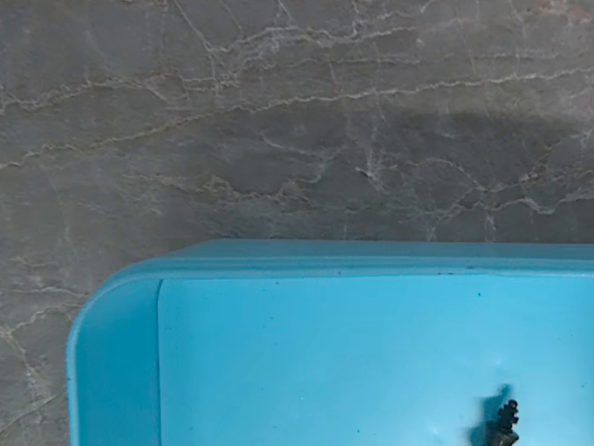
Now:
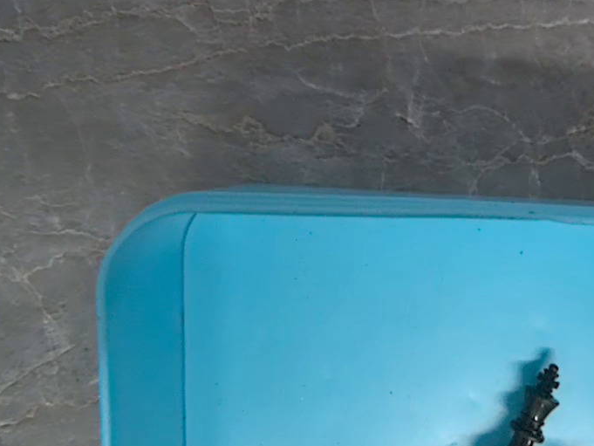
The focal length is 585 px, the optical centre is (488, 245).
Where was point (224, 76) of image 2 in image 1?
[193, 140]
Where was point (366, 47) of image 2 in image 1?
[326, 108]
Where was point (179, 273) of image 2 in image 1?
[153, 326]
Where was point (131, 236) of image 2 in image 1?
[98, 303]
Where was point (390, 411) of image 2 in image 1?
out of view
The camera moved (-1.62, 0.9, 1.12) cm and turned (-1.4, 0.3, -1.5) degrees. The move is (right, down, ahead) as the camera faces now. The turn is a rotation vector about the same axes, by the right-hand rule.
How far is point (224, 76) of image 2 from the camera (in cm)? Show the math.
In image 1: (193, 140)
Lens distortion: small, but non-square pixels can throw off triangulation
Estimated depth ≈ 18.2 cm
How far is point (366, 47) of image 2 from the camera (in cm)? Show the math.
In image 1: (326, 108)
Lens distortion: small, but non-square pixels can throw off triangulation
Estimated depth ≈ 18.7 cm
